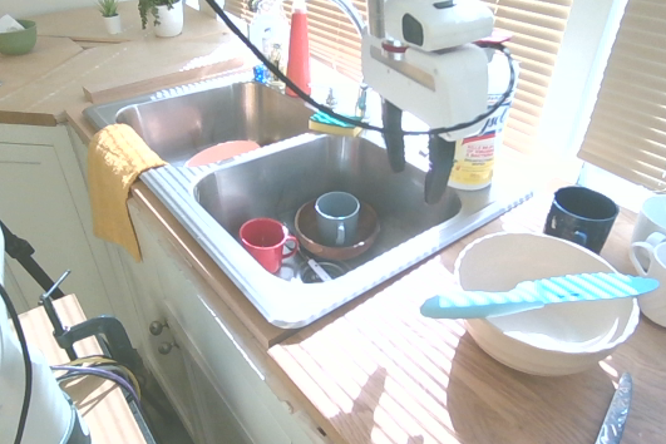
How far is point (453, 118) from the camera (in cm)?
42.5
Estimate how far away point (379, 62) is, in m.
0.533
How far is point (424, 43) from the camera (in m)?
0.405
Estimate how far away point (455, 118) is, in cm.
42.5
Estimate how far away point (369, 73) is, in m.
0.567
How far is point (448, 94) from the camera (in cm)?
41.5
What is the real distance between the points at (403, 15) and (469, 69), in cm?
7.4
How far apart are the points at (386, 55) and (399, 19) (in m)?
0.090
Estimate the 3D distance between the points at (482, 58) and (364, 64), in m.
0.187
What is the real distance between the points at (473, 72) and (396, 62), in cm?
10.6
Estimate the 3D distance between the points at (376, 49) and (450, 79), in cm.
15.2
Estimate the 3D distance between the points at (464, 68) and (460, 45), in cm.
2.1
